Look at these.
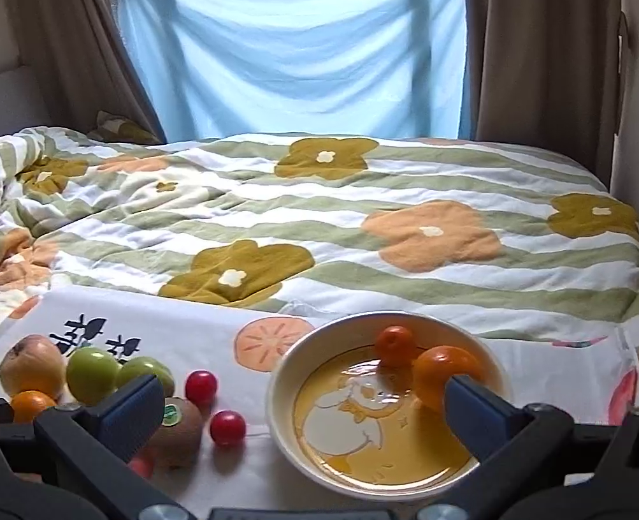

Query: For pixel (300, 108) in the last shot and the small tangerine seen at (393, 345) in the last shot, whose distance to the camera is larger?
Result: pixel (300, 108) in the last shot
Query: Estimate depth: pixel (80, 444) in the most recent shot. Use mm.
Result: 72 millimetres
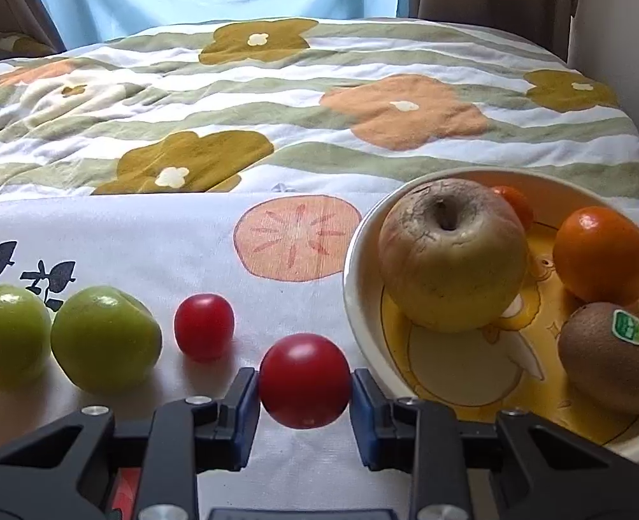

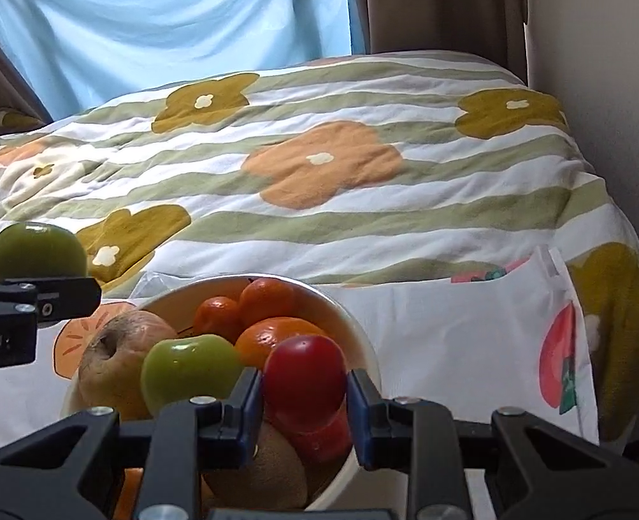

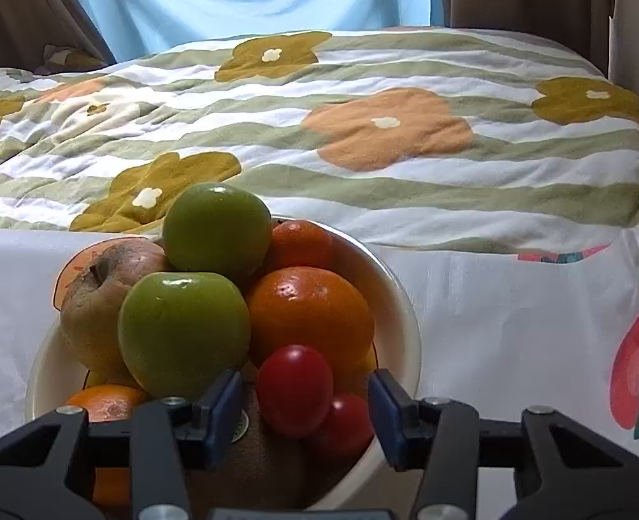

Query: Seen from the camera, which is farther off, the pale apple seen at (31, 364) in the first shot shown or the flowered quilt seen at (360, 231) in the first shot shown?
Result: the flowered quilt
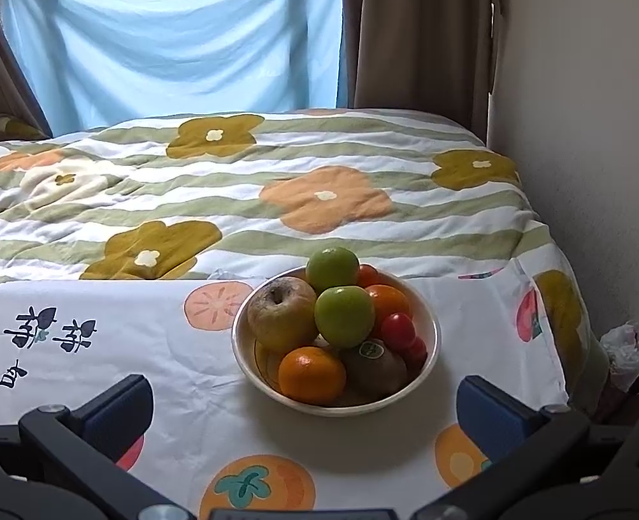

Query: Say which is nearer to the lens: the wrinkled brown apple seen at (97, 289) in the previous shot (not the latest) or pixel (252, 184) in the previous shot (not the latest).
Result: the wrinkled brown apple seen at (97, 289) in the previous shot (not the latest)
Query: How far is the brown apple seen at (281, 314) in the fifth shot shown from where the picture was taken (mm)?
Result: 435 millimetres
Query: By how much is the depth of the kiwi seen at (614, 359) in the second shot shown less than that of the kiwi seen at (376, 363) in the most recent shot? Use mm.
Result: 235 millimetres
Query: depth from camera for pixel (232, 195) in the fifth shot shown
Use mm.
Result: 1092 millimetres
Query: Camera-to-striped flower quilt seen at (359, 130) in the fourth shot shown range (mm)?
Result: 784 millimetres
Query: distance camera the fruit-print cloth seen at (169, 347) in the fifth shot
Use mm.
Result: 485 millimetres
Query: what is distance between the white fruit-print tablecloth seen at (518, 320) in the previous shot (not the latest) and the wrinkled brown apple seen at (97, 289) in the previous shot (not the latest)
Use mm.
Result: 223 millimetres
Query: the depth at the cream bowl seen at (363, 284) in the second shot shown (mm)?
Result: 230 millimetres
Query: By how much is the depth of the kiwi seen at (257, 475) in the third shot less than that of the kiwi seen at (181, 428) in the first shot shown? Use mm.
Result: 139 millimetres
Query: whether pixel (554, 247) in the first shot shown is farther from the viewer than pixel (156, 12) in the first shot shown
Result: no
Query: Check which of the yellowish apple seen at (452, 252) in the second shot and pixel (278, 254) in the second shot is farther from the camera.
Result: pixel (278, 254) in the second shot
